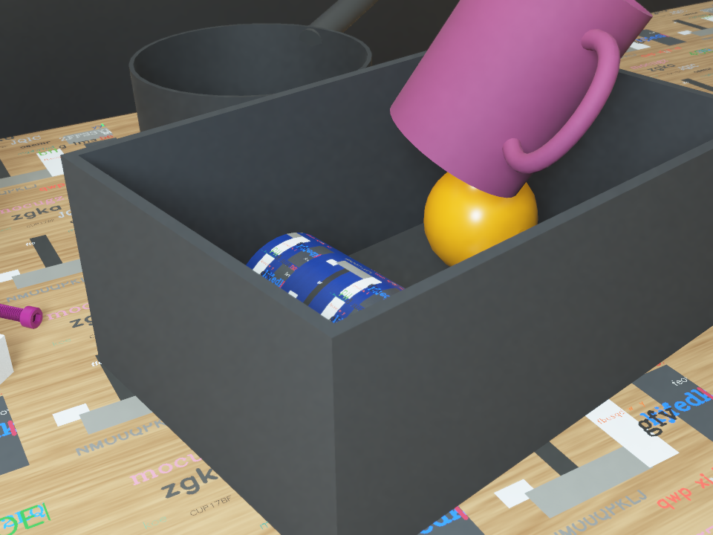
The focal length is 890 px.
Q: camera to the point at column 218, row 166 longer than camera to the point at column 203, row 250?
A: yep
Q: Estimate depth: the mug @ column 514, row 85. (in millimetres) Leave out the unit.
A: 437
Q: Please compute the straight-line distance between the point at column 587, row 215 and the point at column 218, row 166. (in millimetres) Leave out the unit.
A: 203
